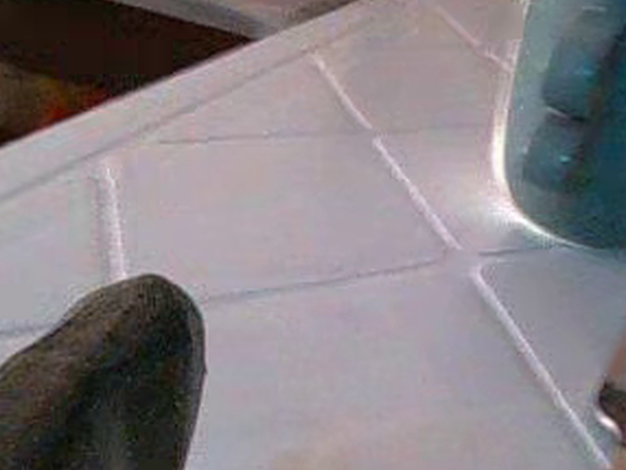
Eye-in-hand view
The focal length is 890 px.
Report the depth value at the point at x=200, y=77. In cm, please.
around 38.5 cm
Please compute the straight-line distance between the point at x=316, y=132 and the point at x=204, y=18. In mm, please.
around 190 mm
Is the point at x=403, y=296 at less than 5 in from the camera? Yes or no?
no
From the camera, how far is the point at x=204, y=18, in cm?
around 50.5 cm
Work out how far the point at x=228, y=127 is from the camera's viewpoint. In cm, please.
around 34.0 cm
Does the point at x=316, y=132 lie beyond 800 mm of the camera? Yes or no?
no
